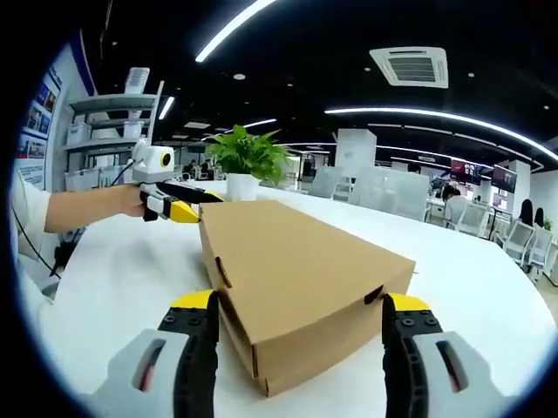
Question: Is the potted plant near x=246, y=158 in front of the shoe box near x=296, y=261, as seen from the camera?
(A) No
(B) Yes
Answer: A

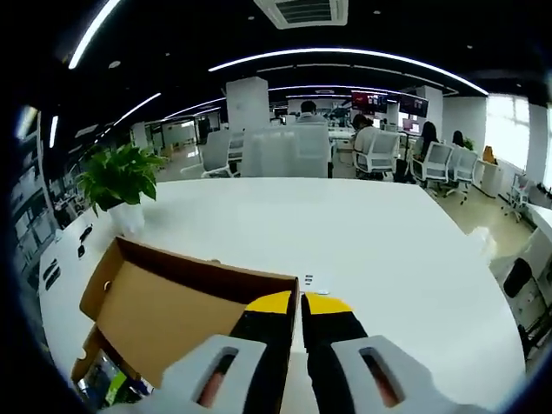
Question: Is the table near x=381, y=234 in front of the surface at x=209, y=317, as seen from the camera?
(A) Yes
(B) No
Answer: B

